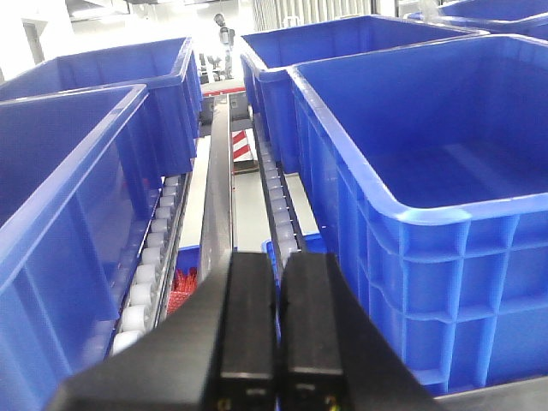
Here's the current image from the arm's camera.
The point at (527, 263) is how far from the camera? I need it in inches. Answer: 9.9 in.
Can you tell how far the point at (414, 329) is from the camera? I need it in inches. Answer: 10.7 in.
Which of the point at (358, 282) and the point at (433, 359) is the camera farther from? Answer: The point at (358, 282).
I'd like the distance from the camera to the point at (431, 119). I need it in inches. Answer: 25.2 in.
